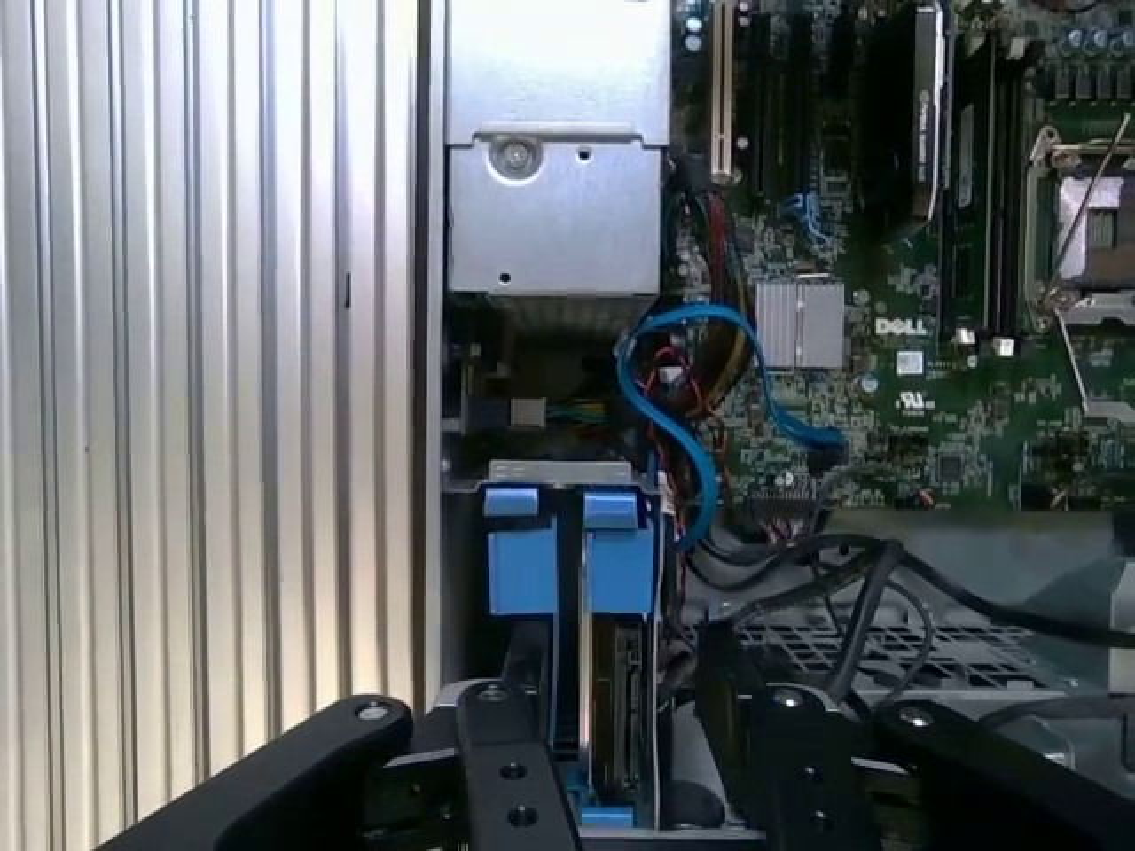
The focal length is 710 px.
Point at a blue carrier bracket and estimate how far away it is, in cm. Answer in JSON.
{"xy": [621, 536], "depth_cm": 21.9}
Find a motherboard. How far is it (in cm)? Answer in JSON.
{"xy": [960, 341], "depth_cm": 34.0}
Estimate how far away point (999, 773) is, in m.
0.083
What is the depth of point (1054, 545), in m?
0.374
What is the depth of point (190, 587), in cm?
36.5
